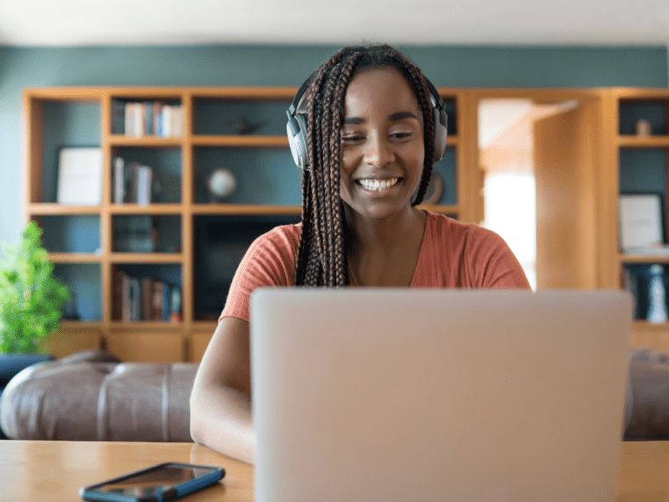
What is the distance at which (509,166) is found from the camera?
8005mm

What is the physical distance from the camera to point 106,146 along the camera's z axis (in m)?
4.44

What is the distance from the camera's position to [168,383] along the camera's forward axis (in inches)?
60.7

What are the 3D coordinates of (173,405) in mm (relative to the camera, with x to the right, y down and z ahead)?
(-364, 350, 1509)

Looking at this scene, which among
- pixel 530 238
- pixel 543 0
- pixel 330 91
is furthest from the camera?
pixel 530 238

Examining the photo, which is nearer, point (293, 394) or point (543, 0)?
point (293, 394)

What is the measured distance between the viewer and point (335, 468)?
1.69 ft

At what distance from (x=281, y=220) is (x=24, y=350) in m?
1.87

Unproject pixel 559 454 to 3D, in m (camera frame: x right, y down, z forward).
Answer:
(0.18, 0.16, 0.53)

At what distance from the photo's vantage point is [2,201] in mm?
4707

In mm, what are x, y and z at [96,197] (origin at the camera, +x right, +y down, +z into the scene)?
(-1673, -376, 4671)

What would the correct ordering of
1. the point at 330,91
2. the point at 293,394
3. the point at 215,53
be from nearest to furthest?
the point at 293,394, the point at 330,91, the point at 215,53

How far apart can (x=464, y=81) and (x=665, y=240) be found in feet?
5.95

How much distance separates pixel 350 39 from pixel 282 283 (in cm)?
382

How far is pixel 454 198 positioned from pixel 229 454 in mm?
4227

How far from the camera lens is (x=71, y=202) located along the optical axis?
15.3 ft

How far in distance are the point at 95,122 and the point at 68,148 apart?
0.27 m

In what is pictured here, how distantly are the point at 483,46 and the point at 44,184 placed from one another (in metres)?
3.31

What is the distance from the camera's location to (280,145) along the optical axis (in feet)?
15.1

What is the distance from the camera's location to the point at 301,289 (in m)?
0.51

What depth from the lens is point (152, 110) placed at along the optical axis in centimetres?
448

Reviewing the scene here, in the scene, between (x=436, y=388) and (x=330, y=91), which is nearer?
(x=436, y=388)

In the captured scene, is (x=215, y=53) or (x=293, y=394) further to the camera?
(x=215, y=53)
